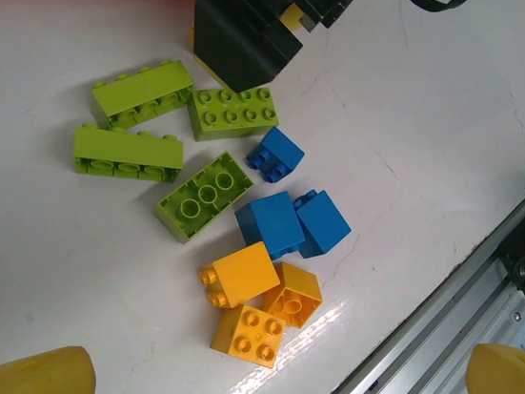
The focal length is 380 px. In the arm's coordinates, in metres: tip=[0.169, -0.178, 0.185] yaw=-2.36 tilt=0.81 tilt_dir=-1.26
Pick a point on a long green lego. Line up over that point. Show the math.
Long green lego: pixel (192, 206)
Where the gripper would land: (166, 339)
Gap right in the image ~ 0.010 m
Gap up in the image ~ 0.086 m
Image right, in the arm's axes = (cos(yaw), sin(yaw)) = (cos(-2.36), sin(-2.36)) = (-0.710, -0.704)
Image up, in the arm's axes = (-sin(yaw), cos(yaw)) = (0.704, -0.710)
Move = gap right * image right + gap up * image up = 0.010 * (-0.710, -0.704) + 0.086 * (0.704, -0.710) = (0.053, -0.068) m
Goal = tip + move = (0.169, -0.178) + (0.053, -0.068) = (0.222, -0.246) m
Distance to move = sqrt(0.053**2 + (-0.068)**2) = 0.086 m
Lined up before the move (within 0.02 m)? 0.086 >= 0.02, so no
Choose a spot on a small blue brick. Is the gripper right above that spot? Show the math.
Small blue brick: pixel (277, 155)
Where the gripper would land: (166, 339)
Gap right in the image ~ 0.066 m
Gap up in the image ~ 0.128 m
Image right, in the arm's axes = (cos(yaw), sin(yaw)) = (cos(-2.36), sin(-2.36)) = (-0.710, -0.704)
Image up, in the arm's axes = (-sin(yaw), cos(yaw)) = (0.704, -0.710)
Move = gap right * image right + gap up * image up = 0.066 * (-0.710, -0.704) + 0.128 * (0.704, -0.710) = (0.043, -0.137) m
Goal = tip + move = (0.169, -0.178) + (0.043, -0.137) = (0.212, -0.315) m
Distance to move = sqrt(0.043**2 + (-0.137)**2) = 0.144 m
Lined up (within 0.02 m)? 0.144 >= 0.02, so no
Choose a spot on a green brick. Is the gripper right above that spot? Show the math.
Green brick: pixel (222, 114)
Where the gripper would land: (166, 339)
Gap right in the image ~ 0.027 m
Gap up in the image ~ 0.158 m
Image right, in the arm's axes = (cos(yaw), sin(yaw)) = (cos(-2.36), sin(-2.36)) = (-0.710, -0.704)
Image up, in the arm's axes = (-sin(yaw), cos(yaw)) = (0.704, -0.710)
Move = gap right * image right + gap up * image up = 0.027 * (-0.710, -0.704) + 0.158 * (0.704, -0.710) = (0.092, -0.131) m
Goal = tip + move = (0.169, -0.178) + (0.092, -0.131) = (0.261, -0.309) m
Distance to move = sqrt(0.092**2 + (-0.131)**2) = 0.160 m
Lined up (within 0.02 m)? 0.160 >= 0.02, so no
